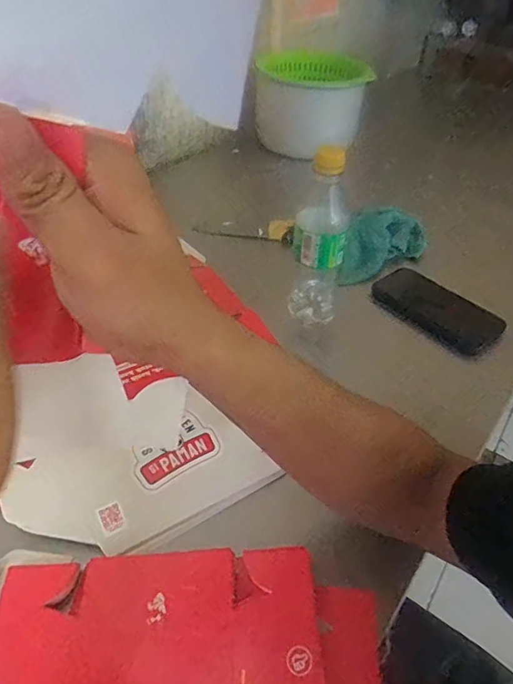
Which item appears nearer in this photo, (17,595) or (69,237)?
(69,237)

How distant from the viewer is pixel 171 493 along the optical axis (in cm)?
42.8

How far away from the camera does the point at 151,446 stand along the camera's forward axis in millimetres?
439

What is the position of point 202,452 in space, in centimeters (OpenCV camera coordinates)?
(-4.9, 10.0, 44.4)

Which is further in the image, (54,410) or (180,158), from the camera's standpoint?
(180,158)

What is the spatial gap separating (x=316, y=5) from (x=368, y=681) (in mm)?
1385

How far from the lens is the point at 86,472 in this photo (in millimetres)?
412

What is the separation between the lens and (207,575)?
37.2cm

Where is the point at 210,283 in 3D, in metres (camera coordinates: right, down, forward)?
(-0.056, -0.071, 0.585)

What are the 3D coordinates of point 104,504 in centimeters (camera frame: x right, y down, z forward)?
(-12.5, 13.4, 40.8)

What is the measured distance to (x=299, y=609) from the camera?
353mm

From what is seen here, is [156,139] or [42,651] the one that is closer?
[42,651]

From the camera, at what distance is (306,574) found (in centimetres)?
36.8

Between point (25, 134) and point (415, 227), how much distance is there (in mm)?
650

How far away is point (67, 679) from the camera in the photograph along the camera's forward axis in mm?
328

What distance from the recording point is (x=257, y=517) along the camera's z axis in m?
0.563

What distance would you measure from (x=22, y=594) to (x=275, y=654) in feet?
0.615

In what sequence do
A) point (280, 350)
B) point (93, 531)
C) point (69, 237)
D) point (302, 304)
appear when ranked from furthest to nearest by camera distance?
1. point (302, 304)
2. point (93, 531)
3. point (280, 350)
4. point (69, 237)

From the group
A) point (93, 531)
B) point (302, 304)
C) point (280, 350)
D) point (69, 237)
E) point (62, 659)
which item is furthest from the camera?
point (302, 304)

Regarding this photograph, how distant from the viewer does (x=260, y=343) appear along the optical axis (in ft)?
0.849

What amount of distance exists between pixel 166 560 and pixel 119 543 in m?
0.047

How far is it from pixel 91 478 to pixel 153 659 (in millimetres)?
144

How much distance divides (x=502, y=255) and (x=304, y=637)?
0.999m
